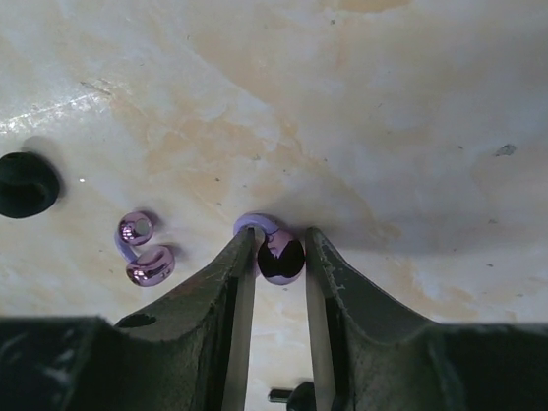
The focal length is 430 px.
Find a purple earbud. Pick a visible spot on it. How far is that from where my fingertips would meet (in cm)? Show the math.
Where the fingertips would meet: at (280, 238), depth ~ 14.9 cm
Purple earbud: at (151, 265), depth ~ 16.0 cm
Forward = object depth - fingertip depth = 16.0 - 14.9 = 1.1 cm
Right of the fingertips ~ -4.9 cm
Down from the fingertips ~ 1.2 cm
Distance = sqrt(forward**2 + right**2 + down**2) = sqrt(1.1**2 + (-4.9)**2 + 1.2**2) = 5.2 cm
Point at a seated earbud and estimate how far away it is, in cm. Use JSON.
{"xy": [23, 192], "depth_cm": 15.6}
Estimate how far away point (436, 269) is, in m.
0.147
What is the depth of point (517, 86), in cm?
10.5
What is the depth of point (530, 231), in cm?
13.0
